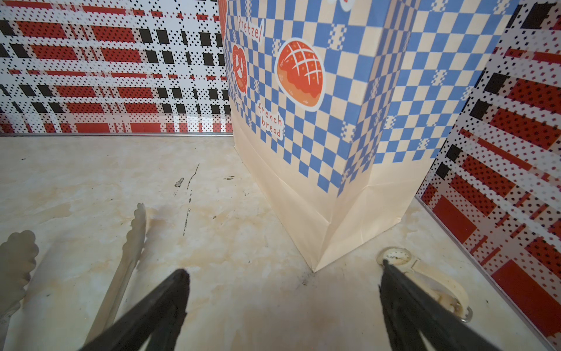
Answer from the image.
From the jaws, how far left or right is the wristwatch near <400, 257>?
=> right 127 mm
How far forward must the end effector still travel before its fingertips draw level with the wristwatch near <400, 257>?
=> roughly 87 mm
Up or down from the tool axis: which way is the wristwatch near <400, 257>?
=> down
